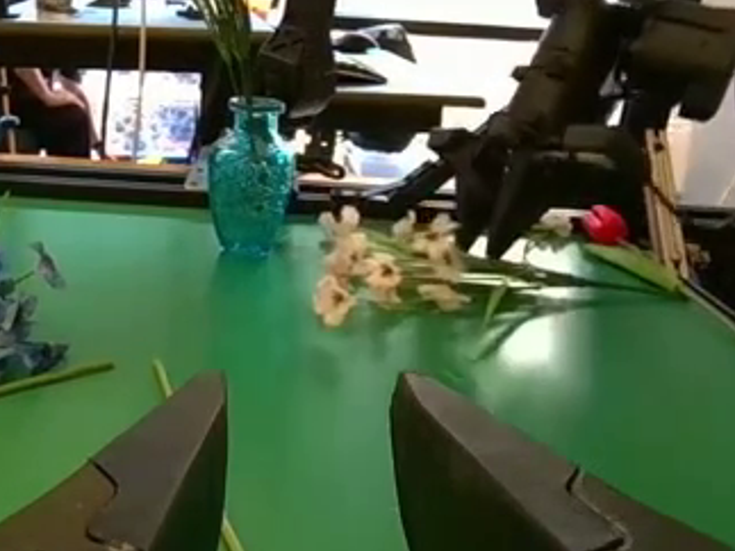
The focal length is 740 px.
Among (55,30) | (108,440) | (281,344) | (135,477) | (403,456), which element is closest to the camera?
(135,477)

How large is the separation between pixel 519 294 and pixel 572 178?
0.358 feet

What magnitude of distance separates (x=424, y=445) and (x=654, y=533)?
0.031 meters

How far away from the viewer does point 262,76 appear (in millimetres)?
681

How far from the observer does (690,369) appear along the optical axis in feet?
1.788

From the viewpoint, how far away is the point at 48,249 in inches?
23.61

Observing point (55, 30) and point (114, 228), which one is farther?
point (55, 30)

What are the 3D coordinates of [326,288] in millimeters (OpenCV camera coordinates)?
(-34, 10, 575)

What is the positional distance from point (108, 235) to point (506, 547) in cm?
62.7

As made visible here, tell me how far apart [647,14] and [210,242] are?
38.4 cm

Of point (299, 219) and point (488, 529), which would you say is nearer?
point (488, 529)

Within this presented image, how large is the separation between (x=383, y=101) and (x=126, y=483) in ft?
3.759

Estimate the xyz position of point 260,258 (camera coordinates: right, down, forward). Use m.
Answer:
(-0.094, -0.015, 0.635)

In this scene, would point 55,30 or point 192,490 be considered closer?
point 192,490

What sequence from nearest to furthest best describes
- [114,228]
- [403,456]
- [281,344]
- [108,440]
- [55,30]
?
[403,456]
[108,440]
[281,344]
[114,228]
[55,30]

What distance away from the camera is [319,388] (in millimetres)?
450

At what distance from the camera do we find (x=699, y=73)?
1.779 feet

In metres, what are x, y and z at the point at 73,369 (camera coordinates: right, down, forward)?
(-0.178, 0.058, 0.425)

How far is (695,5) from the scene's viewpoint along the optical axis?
546mm

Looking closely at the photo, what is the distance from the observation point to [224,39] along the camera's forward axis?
2.037ft

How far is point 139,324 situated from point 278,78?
0.959 ft

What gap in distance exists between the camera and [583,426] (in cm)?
45.4

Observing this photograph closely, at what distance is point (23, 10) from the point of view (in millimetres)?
1073
